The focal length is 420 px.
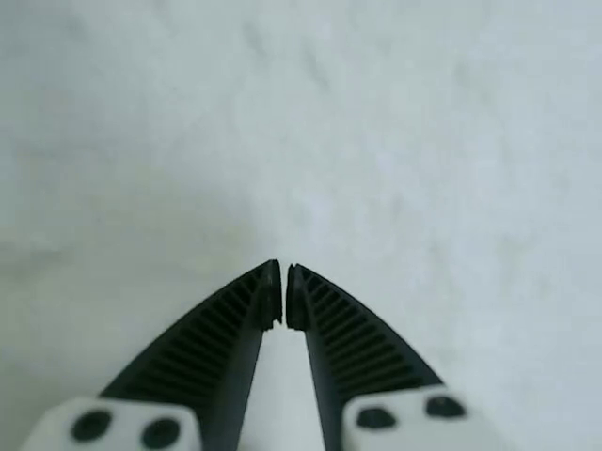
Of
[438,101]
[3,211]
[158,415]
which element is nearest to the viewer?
[158,415]

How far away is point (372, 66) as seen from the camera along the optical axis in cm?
16.5

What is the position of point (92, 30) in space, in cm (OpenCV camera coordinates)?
(-7.7, -6.9, 15.0)

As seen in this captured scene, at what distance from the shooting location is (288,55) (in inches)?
6.27

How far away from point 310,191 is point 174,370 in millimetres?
100

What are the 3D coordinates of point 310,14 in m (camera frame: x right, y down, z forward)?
(0.000, -0.078, 0.157)

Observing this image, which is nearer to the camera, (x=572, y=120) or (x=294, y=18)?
(x=294, y=18)

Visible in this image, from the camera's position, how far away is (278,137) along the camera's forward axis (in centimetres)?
16.7

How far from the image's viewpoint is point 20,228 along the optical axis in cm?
15.5

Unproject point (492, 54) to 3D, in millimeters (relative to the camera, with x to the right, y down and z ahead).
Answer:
(72, -68, 169)

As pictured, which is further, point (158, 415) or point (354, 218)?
point (354, 218)

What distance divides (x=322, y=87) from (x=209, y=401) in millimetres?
122

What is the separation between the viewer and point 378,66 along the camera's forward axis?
0.165m

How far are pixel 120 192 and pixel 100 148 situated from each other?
0.017 m

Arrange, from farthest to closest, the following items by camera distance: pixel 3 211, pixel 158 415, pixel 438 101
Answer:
pixel 438 101 → pixel 3 211 → pixel 158 415

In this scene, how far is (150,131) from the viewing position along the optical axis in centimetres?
15.9

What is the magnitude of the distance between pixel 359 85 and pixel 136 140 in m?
0.088

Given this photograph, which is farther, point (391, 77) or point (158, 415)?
point (391, 77)

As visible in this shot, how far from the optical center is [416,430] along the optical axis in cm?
7.4

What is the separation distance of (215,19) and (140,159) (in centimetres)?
5.8

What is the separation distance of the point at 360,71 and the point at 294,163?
0.043m

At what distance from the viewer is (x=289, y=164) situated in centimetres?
17.0

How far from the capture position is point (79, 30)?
14.9 cm
